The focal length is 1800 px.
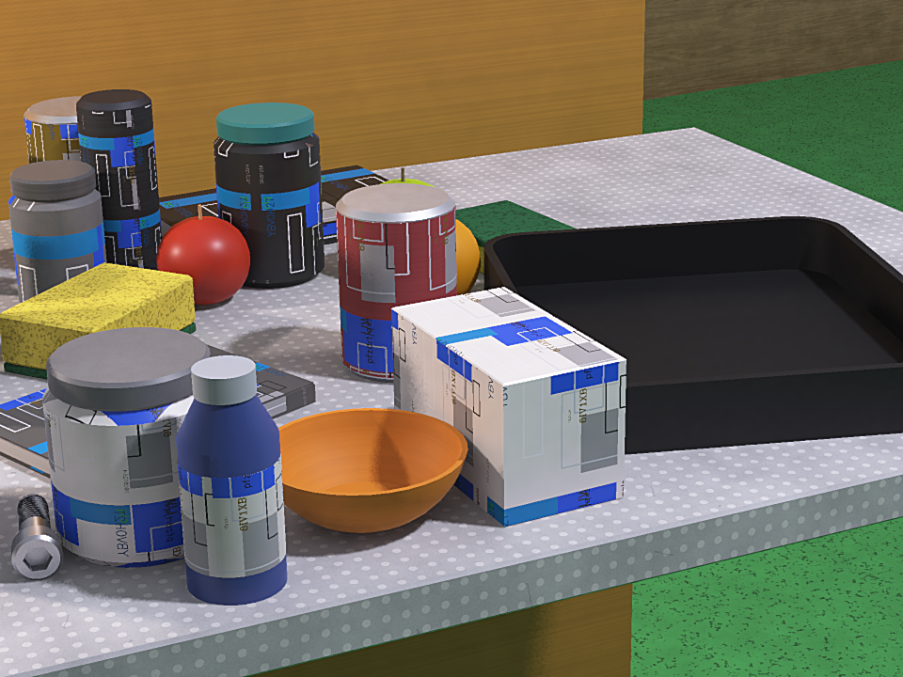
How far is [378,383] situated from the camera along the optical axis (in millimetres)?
1121

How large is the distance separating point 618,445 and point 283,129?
0.418m

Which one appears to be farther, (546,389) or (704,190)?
(704,190)

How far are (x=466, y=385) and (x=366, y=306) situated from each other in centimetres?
17.7

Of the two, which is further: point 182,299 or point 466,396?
point 182,299

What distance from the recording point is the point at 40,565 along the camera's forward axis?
888mm

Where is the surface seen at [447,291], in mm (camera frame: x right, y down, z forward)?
(-3, -29, 1113)

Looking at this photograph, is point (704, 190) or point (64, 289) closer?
point (64, 289)

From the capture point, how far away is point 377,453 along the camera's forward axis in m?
0.985

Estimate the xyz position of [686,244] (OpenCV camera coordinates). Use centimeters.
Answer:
(16.8, -6.8, 128.7)

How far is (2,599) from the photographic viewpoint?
86.9cm

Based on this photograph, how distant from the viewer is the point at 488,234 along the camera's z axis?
4.316ft

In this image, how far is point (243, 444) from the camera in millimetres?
835

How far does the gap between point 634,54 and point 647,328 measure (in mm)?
664

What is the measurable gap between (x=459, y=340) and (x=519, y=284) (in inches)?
12.67

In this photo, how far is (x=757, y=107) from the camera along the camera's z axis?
18.089 ft

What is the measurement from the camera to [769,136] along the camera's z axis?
518.0 cm
